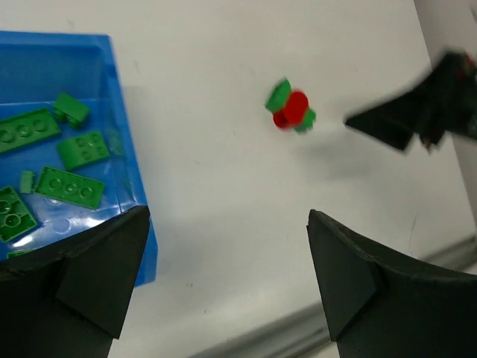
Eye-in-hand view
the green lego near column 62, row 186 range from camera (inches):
13
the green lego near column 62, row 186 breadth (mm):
31
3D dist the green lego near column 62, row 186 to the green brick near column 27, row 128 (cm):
7
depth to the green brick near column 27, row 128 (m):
0.31
